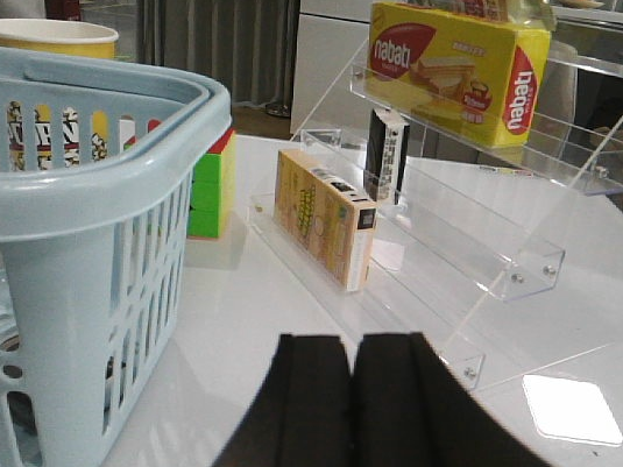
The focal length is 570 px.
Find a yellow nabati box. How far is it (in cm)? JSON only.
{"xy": [457, 71], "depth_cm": 47.5}
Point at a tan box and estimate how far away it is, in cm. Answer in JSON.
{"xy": [323, 211], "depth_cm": 51.5}
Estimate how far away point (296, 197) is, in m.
0.56
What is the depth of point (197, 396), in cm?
37.5
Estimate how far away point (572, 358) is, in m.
0.47
